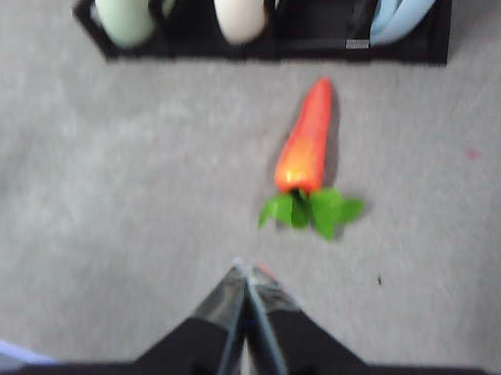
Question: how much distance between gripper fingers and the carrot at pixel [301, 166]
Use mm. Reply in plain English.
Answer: The Euclidean distance from the gripper fingertips to the carrot at pixel [301, 166] is 246mm.

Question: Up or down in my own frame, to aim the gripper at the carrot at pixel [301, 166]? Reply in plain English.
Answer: For pointing at the carrot at pixel [301, 166], the required vertical shift in the gripper's own frame is down.

